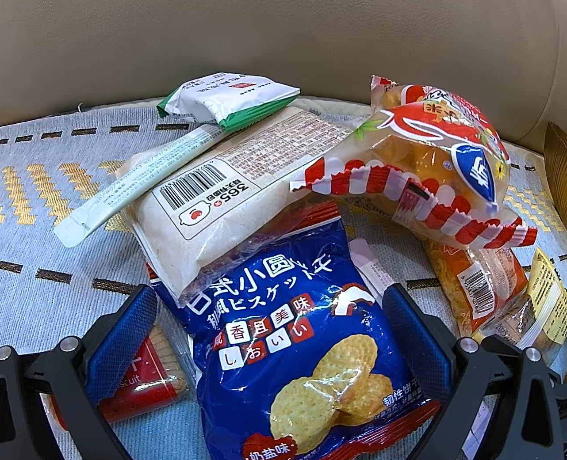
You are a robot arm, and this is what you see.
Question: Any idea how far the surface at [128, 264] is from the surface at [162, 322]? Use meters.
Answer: About 0.039 meters

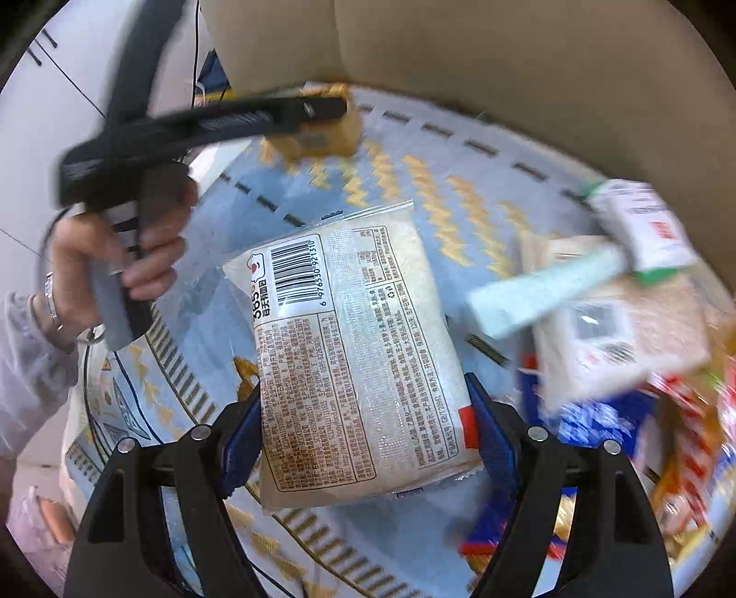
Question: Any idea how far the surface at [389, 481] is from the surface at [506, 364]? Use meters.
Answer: About 0.098 meters

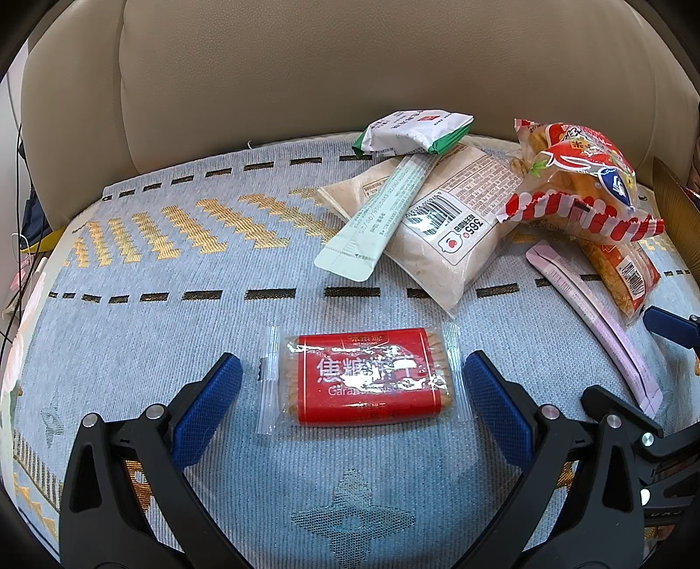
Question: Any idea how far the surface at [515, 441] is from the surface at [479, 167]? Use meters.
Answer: About 0.154 meters

